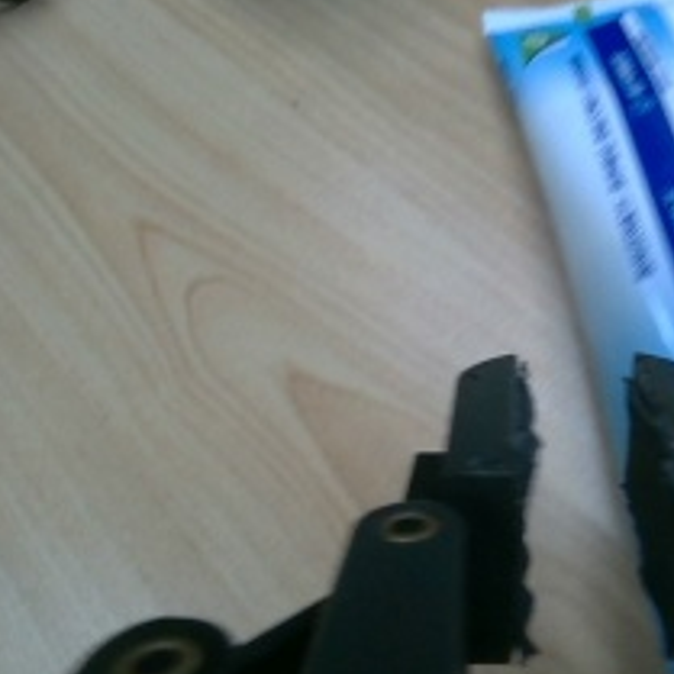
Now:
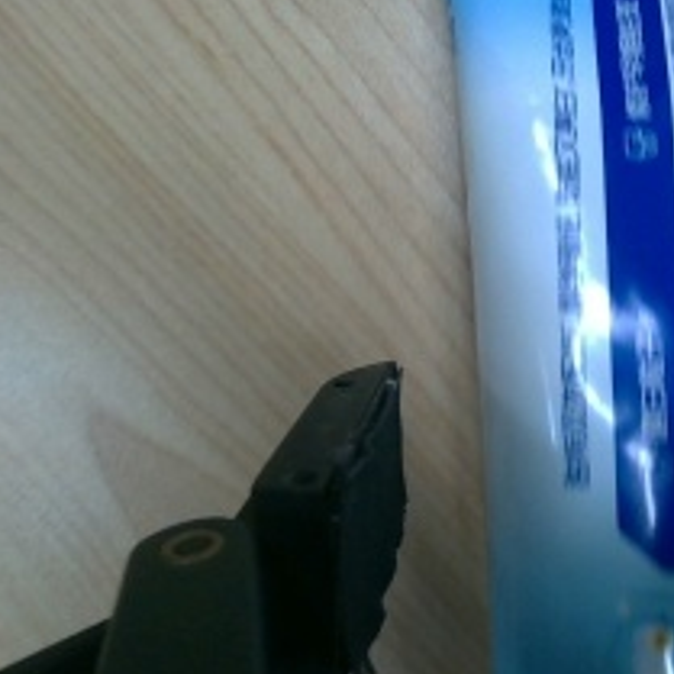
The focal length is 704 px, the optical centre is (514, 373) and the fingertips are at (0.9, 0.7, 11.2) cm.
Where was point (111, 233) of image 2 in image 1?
[300, 261]
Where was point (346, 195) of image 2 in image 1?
[455, 212]
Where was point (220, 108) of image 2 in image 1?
[369, 180]
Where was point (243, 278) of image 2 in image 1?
[391, 271]
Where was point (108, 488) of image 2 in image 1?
[302, 424]
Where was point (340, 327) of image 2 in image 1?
[463, 288]
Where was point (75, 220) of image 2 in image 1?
[278, 259]
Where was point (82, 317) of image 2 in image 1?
[283, 314]
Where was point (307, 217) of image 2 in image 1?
[431, 229]
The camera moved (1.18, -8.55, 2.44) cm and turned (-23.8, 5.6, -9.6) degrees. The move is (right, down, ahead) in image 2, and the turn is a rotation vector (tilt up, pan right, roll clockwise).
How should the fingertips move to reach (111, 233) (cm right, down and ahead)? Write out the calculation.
Same point in image 1: (300, 261)
Lens distortion: small
Corrected for the turn = (300, 261) rotated by (23.8, -5.6, 9.6) degrees = (227, -145)
Parallax in y = -145 - 233 = -378 px
Pixels from centre = -145 - 373 = -518 px
Depth = (focal length * move down - pixels from centre * move ahead) / parallax = (704 * (-8.55) - (-518) * 2.44) / (-378) = (-6019.2 - (-1263.92)) / (-378) = -4755.28 / (-378) = 12.6 cm
Right of the camera = (x - centre x) * depth / focal length = (111 - 514) * 12.6 / 704 = -7.2 cm
Down from the camera = (y - centre y) * depth / focal length = (233 - 373) * 12.6 / 704 = -2.5 cm
From the fingertips = (right, down, depth) - fingertips = (-7.2, -2.5, 12.6) - (0.9, 0.7, 11.2) = (-8.1, -3.2, 1.4) cm
Would the fingertips close on that exact spot? no
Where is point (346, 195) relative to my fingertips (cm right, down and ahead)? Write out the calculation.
Same point in image 1: (455, 212)
Lens distortion: small
Corrected for the turn = (455, 212) rotated by (23.8, -5.6, 9.6) degrees = (426, -172)
Parallax in y = -172 - 195 = -367 px
Pixels from centre = -172 - 373 = -545 px
Depth = (focal length * move down - pixels from centre * move ahead) / parallax = (704 * (-8.55) - (-545) * 2.44) / (-367) = (-6019.2 - (-1329.8)) / (-367) = -4689.4 / (-367) = 12.8 cm
Right of the camera = (x - centre x) * depth / focal length = (346 - 514) * 12.8 / 704 = -3.1 cm
Down from the camera = (y - centre y) * depth / focal length = (195 - 373) * 12.8 / 704 = -3.2 cm
From the fingertips = (right, down, depth) - fingertips = (-3.1, -3.2, 12.8) - (0.9, 0.7, 11.2) = (-4.0, -3.9, 1.6) cm
Would the fingertips close on that exact spot? no
